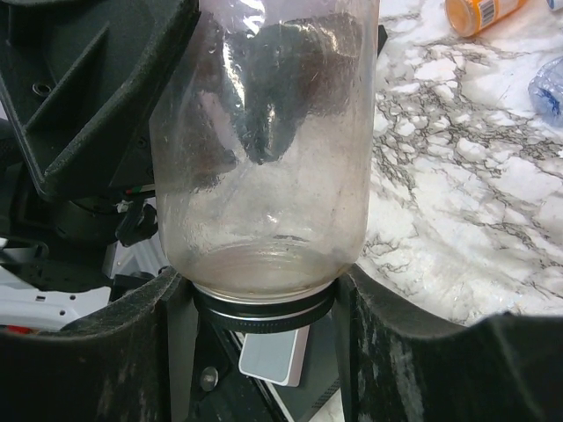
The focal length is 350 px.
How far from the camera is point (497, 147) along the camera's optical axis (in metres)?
0.378

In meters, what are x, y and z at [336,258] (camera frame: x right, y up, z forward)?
(0.018, -0.015, 0.118)

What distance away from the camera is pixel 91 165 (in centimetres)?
10.6

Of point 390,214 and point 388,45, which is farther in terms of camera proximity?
point 388,45

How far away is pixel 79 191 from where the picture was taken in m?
0.115

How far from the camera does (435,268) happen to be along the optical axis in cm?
36.0

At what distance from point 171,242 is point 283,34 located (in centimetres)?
7.4

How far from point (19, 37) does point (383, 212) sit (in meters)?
0.376

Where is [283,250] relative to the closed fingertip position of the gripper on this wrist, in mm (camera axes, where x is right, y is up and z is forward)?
(6, 8, -37)

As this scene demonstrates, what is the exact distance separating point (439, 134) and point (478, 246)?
15.5 cm

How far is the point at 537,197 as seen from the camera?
0.335 metres

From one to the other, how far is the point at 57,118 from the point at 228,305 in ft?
0.279

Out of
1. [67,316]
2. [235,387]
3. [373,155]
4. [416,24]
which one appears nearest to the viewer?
[235,387]

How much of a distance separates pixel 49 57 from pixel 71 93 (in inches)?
1.20

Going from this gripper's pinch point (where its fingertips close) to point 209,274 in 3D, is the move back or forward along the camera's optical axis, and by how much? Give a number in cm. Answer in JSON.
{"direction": "back", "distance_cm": 3.7}

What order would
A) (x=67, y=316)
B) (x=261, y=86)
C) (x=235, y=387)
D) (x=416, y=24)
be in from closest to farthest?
1. (x=235, y=387)
2. (x=261, y=86)
3. (x=67, y=316)
4. (x=416, y=24)

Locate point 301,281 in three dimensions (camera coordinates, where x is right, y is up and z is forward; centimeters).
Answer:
(0.5, -2.2, 11.2)

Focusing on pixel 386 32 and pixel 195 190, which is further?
pixel 386 32

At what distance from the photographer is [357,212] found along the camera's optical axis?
0.399 feet

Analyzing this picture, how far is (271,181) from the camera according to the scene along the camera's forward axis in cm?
10.7

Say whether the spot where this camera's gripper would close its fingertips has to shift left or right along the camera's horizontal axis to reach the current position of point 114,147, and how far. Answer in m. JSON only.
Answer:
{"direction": "left", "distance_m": 0.045}

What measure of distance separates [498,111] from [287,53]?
396mm

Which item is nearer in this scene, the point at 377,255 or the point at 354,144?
the point at 354,144

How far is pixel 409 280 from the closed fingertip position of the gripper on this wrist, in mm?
267

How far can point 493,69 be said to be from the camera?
0.423 metres

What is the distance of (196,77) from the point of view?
0.099 meters

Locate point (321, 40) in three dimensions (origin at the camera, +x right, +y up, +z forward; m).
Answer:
(0.011, 0.049, 0.097)
